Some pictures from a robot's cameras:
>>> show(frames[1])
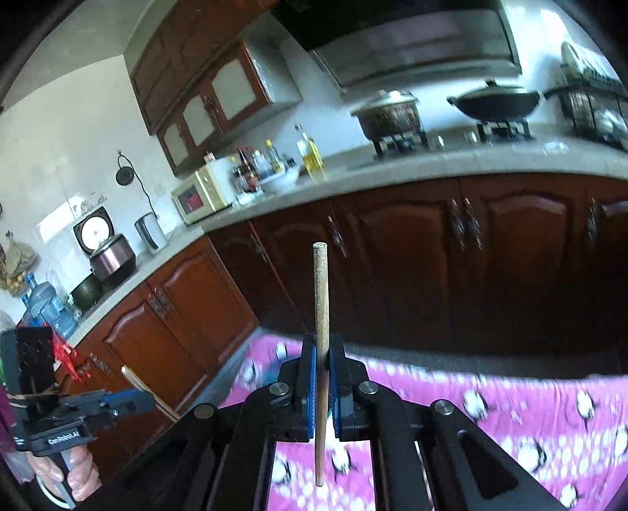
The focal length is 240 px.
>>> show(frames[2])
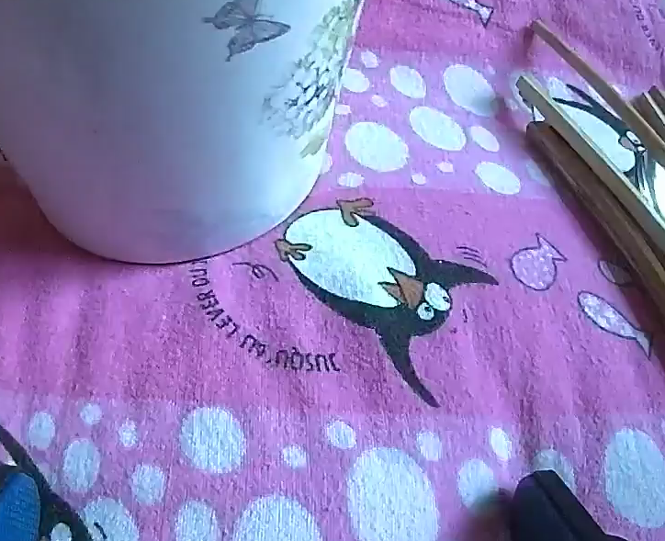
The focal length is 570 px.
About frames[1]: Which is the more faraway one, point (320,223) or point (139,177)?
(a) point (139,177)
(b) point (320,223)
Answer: a
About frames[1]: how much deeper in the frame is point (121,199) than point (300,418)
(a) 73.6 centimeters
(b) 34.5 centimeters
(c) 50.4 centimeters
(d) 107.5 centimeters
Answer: d
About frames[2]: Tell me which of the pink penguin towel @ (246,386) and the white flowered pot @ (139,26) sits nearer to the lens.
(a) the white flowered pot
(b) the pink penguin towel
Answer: a
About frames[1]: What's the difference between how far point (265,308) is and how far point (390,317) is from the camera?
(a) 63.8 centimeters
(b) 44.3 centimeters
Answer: b
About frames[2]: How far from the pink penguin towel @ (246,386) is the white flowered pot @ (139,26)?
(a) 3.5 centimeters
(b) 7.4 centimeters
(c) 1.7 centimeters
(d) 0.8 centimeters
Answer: b
